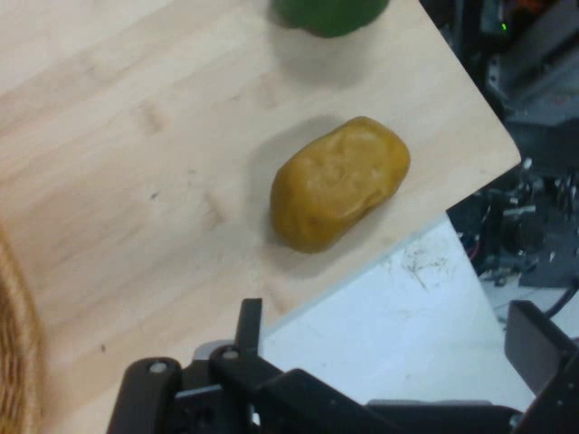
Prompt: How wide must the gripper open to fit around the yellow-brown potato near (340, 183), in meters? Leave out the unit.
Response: 0.052

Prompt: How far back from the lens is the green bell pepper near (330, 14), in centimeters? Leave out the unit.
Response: 33.4

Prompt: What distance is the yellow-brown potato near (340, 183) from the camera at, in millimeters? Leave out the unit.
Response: 307

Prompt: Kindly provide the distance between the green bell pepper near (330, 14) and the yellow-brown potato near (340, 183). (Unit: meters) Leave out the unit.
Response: 0.108

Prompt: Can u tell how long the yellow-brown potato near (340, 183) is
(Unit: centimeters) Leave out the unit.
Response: 9.1

